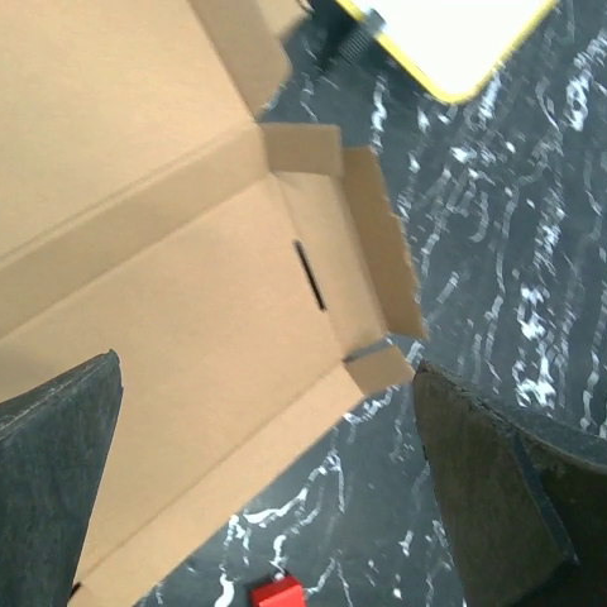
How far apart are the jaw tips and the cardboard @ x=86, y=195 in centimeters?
11.5cm.
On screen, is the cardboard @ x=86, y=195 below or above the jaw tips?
Above.
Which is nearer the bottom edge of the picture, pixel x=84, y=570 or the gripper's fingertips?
Pixel x=84, y=570.
